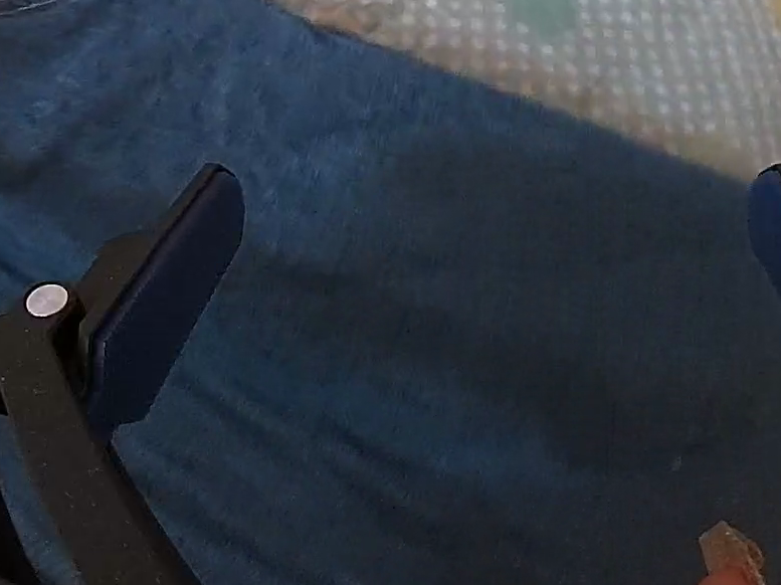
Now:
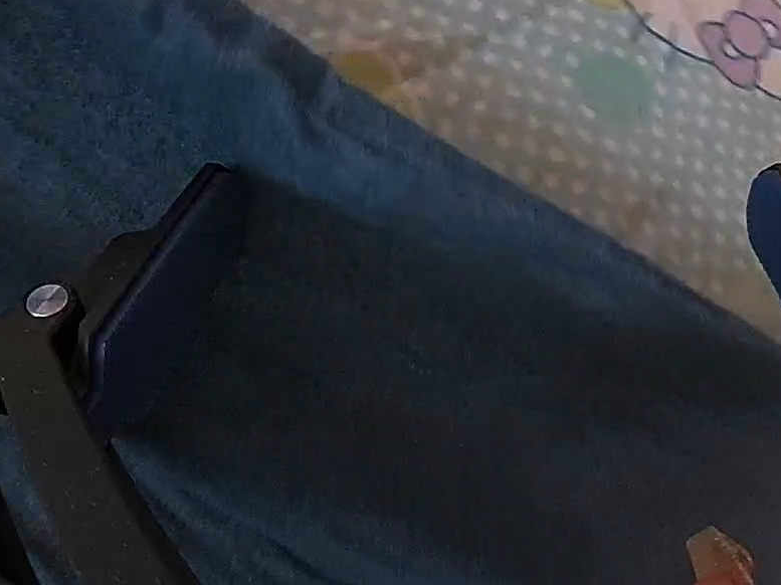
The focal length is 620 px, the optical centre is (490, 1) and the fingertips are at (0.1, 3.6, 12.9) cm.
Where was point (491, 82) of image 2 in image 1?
[436, 22]
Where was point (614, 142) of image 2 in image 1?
[551, 48]
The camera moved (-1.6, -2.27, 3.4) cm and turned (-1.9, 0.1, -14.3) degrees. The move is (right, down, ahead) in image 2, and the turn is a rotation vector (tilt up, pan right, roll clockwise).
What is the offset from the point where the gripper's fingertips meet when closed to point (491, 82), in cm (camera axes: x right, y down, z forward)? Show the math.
Match in image 1: (436, 22)
Lens distortion: small
Corrected for the turn = (436, 22) rotated by (1.9, -0.1, 14.3) degrees = (434, -12)
Parallax in y = -12 - 82 = -94 px
Pixels from centre = -12 - 1 = -13 px
Depth = (focal length * move down - pixels from centre * move ahead) / parallax = (620 * (-2.27) - (-13) * 3.4) / (-94) = (-1407.4 - (-44.2)) / (-94) = -1363.2 / (-94) = 14.5 cm
Right of the camera = (x - centre x) * depth / focal length = (491 - 490) * 14.5 / 620 = 0.0 cm
Down from the camera = (y - centre y) * depth / focal length = (82 - 1) * 14.5 / 620 = 1.9 cm
Offset = (right, down, depth) - fingertips = (0.0, 1.9, 14.5) - (0.1, 3.6, 12.9) = (-0.1, -1.7, 1.6) cm
Would closing now pinch that exact spot? no
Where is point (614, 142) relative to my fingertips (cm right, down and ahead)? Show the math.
Match in image 1: (551, 48)
Lens distortion: small
Corrected for the turn = (551, 48) rotated by (1.9, -0.1, 14.3) degrees = (539, 41)
Parallax in y = 41 - 142 = -101 px
Pixels from centre = 41 - 1 = 40 px
Depth = (focal length * move down - pixels from centre * move ahead) / parallax = (620 * (-2.27) - 40 * 3.4) / (-101) = (-1407.4 - 136) / (-101) = -1543.4 / (-101) = 15.3 cm
Right of the camera: about 3.2 cm
Down from the camera: about 3.6 cm
Offset = (right, down, depth) - fingertips = (3.2, 3.6, 15.3) - (0.1, 3.6, 12.9) = (3.1, 0.0, 2.4) cm
Would closing now pinch that exact spot? no
